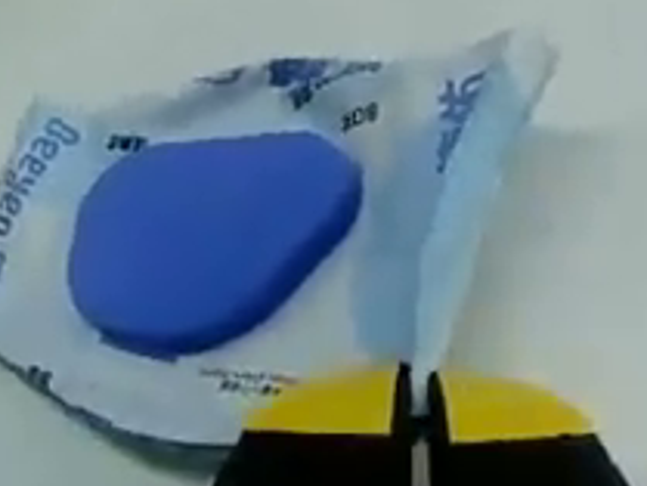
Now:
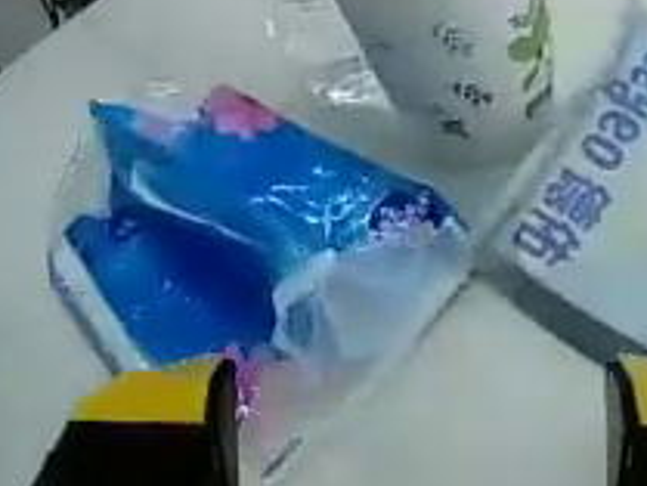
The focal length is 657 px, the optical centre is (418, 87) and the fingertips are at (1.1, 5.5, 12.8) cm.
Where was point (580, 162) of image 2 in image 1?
out of view
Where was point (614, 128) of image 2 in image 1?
[7, 205]
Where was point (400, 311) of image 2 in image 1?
out of view
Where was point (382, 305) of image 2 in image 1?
out of view
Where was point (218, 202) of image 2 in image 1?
out of view
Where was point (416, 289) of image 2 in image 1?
out of view
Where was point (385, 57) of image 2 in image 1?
out of view
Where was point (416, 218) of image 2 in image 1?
out of view
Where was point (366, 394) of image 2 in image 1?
out of view
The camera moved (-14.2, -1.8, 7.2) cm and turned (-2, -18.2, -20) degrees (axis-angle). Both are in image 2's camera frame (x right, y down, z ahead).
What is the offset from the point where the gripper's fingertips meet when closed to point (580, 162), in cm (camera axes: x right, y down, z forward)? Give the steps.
Same point in image 1: out of view, so can't triangulate
Depth: about 17.1 cm
Right of the camera = (x - centre x) * depth / focal length = (580 - 418) * 17.1 / 657 = 4.2 cm
Down from the camera = (y - centre y) * depth / focal length = (162 - 87) * 17.1 / 657 = 2.0 cm
Offset = (right, down, depth) - fingertips = (4.2, 2.0, 17.1) - (1.1, 5.5, 12.8) = (3.1, -3.5, 4.3) cm
Is that point where the fingertips would close? no
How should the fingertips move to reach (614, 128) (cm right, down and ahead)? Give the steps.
Same point in image 1: (7, 205)
Lens distortion: too large to triangulate
Depth: about 17.6 cm
Right of the camera = (x - centre x) * depth / focal length = (614 - 418) * 17.6 / 657 = 5.3 cm
Down from the camera = (y - centre y) * depth / focal length = (128 - 87) * 17.6 / 657 = 1.1 cm
Offset = (right, down, depth) - fingertips = (5.3, 1.1, 17.6) - (1.1, 5.5, 12.8) = (4.2, -4.4, 4.8) cm
Is that point where the fingertips would close? no
